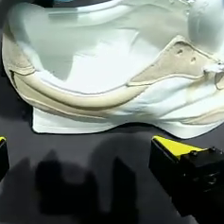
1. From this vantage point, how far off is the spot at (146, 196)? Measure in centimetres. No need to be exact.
About 19 centimetres.
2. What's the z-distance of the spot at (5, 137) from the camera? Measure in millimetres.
About 191 millimetres.
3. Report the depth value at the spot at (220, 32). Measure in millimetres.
About 110 millimetres.
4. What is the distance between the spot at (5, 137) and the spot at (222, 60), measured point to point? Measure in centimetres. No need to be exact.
About 22 centimetres.
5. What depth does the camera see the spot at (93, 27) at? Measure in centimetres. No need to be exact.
About 16 centimetres.
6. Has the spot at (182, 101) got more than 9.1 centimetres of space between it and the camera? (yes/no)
Yes.
